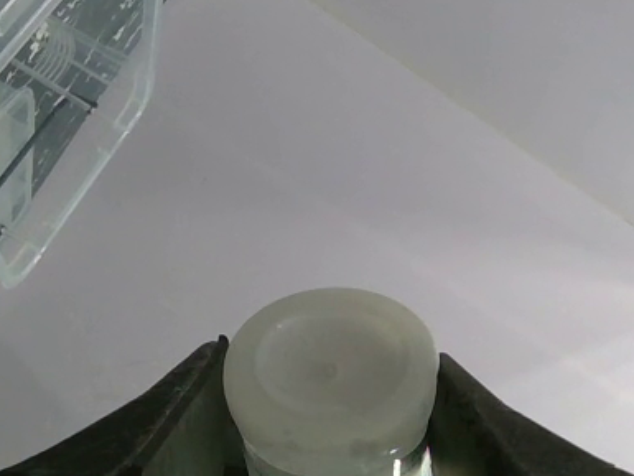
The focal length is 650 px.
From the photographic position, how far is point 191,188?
847mm

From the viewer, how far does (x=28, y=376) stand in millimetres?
776

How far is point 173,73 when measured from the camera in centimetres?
86.2

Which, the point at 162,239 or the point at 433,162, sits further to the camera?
the point at 433,162

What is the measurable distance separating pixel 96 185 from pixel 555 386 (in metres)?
0.690

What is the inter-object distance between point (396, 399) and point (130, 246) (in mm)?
743

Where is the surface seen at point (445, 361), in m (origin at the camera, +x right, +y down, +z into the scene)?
(0.025, 0.024, 0.123)

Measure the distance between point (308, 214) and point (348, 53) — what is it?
240mm

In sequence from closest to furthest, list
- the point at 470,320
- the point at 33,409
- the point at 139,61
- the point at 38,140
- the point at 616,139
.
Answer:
the point at 139,61 → the point at 38,140 → the point at 33,409 → the point at 616,139 → the point at 470,320

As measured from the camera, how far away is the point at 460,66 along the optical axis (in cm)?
87.1

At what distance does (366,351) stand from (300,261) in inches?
29.25

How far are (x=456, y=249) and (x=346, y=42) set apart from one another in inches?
13.13

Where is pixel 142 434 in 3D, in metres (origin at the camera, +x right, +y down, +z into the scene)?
(-0.024, 0.027, 0.088)

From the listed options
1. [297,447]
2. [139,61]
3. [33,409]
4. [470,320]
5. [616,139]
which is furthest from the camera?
[470,320]

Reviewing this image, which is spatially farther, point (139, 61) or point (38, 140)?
point (38, 140)

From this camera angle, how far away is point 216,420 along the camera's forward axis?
0.119 m

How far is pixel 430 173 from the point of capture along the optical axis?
0.929 m

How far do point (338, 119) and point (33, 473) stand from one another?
2.822 feet

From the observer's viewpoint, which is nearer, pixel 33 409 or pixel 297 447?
pixel 297 447

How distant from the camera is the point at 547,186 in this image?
96.4cm

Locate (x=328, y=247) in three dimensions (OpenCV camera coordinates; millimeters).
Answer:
(16, 14, 881)

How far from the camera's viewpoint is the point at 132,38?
0.407 meters

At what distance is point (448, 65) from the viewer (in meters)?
0.885
